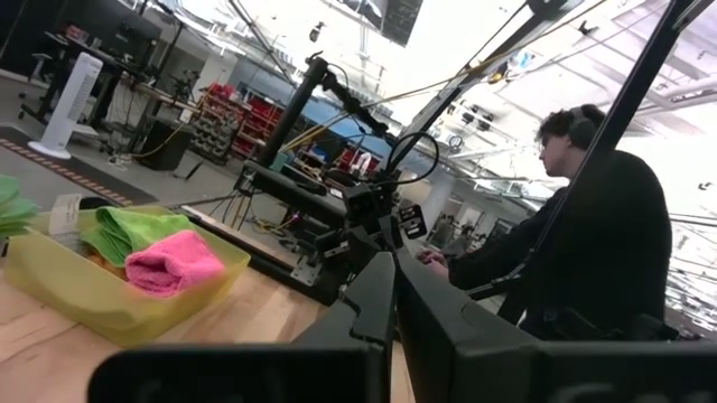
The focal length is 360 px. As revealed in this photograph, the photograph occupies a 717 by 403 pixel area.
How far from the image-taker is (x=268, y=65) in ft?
14.418

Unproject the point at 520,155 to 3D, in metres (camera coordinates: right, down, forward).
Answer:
(1.904, -0.601, 4.334)

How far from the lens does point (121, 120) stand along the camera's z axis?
3.560 metres

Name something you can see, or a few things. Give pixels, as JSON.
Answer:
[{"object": "pink towel", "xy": [174, 263]}, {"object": "person", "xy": [593, 224]}, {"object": "green towel", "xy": [132, 228]}]

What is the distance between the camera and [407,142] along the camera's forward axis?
66.9 cm

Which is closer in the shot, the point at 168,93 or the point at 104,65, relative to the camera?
the point at 104,65

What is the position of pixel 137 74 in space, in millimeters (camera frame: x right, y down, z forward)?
(-2177, -1270, 3486)

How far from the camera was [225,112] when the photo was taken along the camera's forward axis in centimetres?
415.0

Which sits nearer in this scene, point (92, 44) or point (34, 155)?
point (34, 155)

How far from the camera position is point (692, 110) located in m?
2.823

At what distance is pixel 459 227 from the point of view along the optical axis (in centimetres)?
427.9

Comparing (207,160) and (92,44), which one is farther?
(207,160)

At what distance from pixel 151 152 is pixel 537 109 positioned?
4.126 meters

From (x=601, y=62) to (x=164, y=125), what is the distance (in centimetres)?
405.3

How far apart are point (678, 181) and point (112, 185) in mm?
4835

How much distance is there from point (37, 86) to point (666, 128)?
5.826m

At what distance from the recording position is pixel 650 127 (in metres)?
3.308

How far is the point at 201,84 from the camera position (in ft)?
13.774
